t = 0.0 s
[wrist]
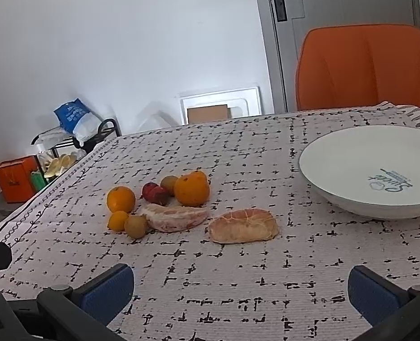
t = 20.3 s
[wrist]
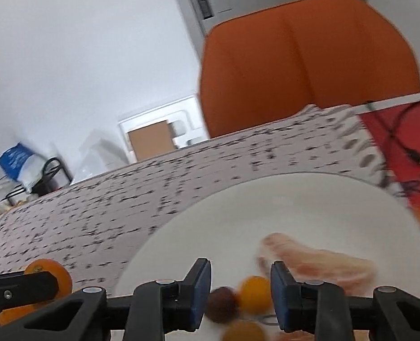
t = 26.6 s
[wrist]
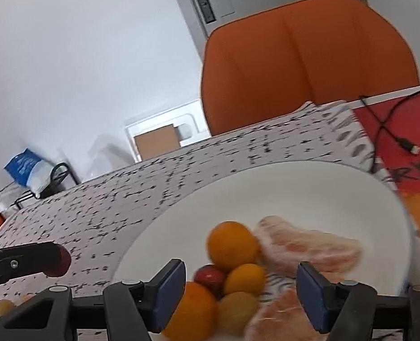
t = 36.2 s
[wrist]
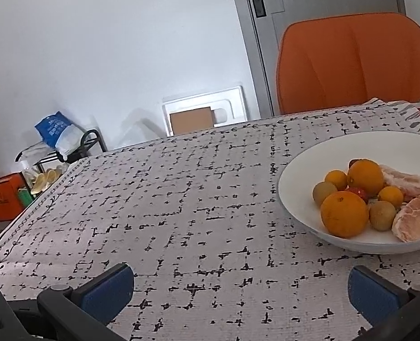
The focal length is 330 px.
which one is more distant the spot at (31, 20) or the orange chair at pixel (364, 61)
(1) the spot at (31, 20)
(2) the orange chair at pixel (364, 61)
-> 1
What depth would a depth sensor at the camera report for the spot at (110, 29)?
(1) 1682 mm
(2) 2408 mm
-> 1
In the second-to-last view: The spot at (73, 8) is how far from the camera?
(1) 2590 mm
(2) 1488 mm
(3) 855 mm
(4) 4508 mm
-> 2
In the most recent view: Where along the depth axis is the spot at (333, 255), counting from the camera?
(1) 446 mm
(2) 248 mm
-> 2
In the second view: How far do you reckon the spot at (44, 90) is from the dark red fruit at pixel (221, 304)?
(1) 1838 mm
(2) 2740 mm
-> 1
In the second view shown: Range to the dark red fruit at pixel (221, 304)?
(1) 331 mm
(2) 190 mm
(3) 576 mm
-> 2
